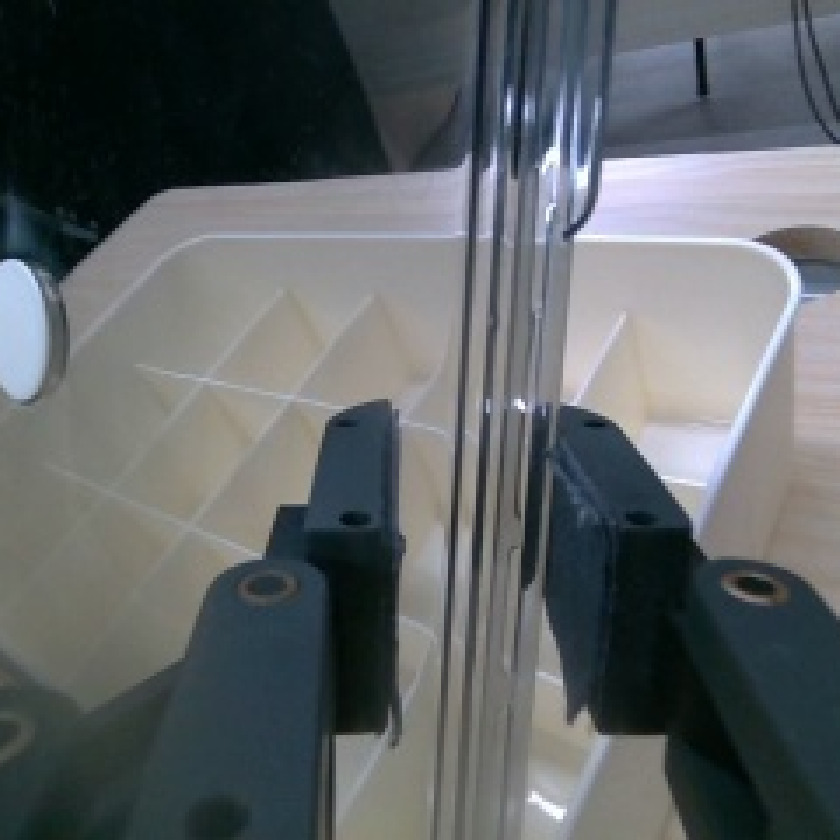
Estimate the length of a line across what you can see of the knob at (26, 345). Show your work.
Real size ≈ 4.2 cm
Endpoints: (26, 260), (26, 404)
Size in the image = 404 − 260 = 144 px
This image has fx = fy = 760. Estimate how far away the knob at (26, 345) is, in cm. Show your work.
Depth = focal length × real size ÷ size in the image = 760 × 4.2 ÷ 144 = 22.2 cm
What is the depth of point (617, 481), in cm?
8.3
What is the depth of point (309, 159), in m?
0.149
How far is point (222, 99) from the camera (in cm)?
16.4
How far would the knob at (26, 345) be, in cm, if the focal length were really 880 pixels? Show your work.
Depth = focal length × real size ÷ size in the image = 880 × 4.2 ÷ 144 = 25.7 cm
